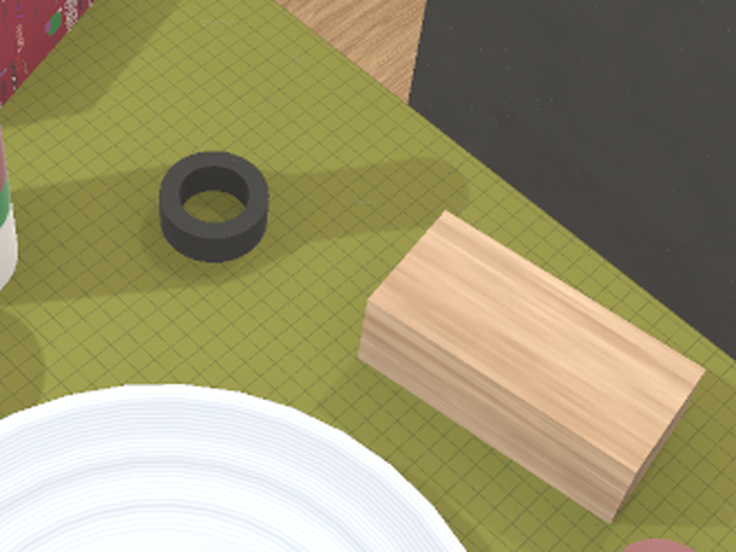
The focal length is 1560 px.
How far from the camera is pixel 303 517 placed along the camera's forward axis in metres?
0.631

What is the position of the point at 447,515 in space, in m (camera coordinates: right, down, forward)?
(0.032, 0.098, 0.650)

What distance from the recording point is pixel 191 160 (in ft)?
2.347

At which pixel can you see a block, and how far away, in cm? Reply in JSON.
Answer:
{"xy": [527, 363], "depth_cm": 63.9}

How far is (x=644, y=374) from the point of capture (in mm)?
642

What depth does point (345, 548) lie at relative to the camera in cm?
62.6

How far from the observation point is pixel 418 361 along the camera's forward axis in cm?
65.8

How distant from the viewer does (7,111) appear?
745 millimetres

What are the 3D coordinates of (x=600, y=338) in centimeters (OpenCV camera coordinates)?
(9.5, 2.6, 64.9)

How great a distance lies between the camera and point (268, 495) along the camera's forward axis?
0.635 m

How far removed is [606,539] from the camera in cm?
65.1
